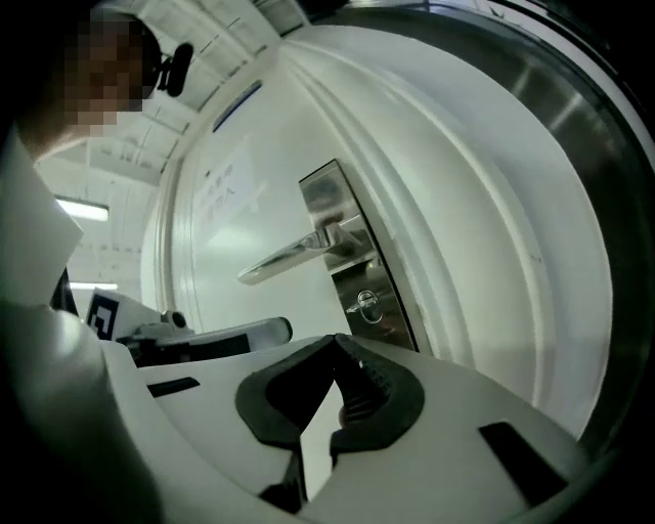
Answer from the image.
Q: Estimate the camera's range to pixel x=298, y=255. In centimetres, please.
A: 14.2 cm.
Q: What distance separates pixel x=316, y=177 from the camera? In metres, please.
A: 0.212 m.
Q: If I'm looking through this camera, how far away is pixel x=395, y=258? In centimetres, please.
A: 16.7 cm.
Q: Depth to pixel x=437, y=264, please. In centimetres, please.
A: 12.2 cm.
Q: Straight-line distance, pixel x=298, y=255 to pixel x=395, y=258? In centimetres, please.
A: 10.6 cm.
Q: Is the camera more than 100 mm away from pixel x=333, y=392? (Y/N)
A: Y.
